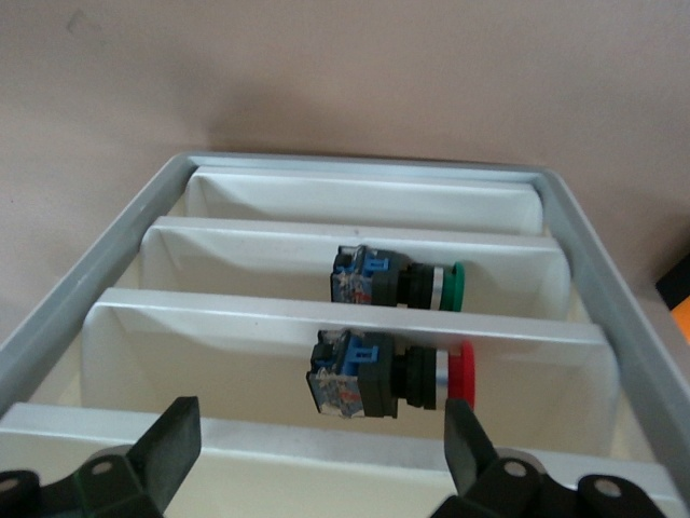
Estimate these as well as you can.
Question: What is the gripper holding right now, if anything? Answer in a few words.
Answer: Nothing, it is empty

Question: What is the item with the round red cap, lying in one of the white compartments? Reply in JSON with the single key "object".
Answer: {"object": "push button switch"}

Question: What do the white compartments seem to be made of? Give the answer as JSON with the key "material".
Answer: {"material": "plastic"}

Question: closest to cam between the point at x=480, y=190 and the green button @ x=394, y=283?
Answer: green button @ x=394, y=283

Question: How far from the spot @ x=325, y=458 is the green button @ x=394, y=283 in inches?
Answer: 4.4

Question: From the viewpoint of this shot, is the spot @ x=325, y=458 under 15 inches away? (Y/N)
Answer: Y.

